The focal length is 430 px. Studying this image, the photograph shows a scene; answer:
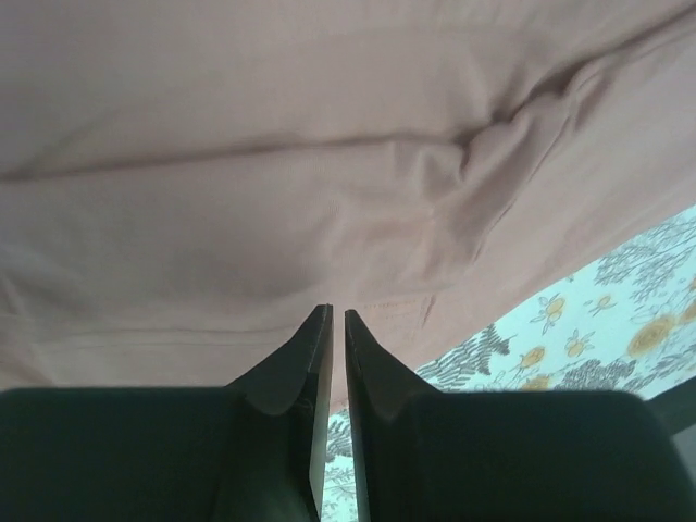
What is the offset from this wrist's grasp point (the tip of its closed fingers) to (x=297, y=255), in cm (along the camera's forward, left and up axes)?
(2.4, 1.6, 2.2)

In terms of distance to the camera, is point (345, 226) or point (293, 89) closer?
point (293, 89)

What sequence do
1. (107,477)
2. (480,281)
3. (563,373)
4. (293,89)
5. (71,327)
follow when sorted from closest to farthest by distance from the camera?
(107,477) < (293,89) < (71,327) < (480,281) < (563,373)

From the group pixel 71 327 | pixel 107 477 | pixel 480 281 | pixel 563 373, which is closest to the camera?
pixel 107 477

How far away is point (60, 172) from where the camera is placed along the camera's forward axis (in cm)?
13.2

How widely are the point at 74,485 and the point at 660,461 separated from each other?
4.2 centimetres

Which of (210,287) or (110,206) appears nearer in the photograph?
(110,206)

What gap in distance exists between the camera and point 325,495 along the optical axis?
0.297m

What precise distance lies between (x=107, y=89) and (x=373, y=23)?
0.085 metres

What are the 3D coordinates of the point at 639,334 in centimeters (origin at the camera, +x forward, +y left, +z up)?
(31.6, -22.5, -5.2)

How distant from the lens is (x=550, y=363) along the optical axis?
0.297 meters

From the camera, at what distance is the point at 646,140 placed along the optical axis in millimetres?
193

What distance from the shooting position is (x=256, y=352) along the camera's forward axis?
0.656ft

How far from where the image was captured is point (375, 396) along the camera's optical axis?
73mm

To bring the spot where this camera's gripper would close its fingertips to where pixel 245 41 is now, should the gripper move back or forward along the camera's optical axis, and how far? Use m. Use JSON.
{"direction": "back", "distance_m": 0.021}

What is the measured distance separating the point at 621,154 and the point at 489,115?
73 mm

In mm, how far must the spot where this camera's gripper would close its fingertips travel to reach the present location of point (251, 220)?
49

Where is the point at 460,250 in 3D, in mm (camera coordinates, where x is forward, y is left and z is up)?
(187, -53, 6)

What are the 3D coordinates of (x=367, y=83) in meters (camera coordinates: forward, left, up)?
(0.147, -0.010, 0.063)

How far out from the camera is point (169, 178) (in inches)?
5.65

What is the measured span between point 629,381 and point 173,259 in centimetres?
37.8

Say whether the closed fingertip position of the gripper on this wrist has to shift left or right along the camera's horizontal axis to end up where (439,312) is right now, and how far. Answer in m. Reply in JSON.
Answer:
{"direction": "right", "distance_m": 0.051}

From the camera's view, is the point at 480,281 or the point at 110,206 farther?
the point at 480,281

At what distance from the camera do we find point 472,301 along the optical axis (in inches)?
8.48

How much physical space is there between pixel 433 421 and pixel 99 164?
0.449 feet

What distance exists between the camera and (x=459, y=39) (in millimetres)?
149

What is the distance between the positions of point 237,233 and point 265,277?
2.4 centimetres
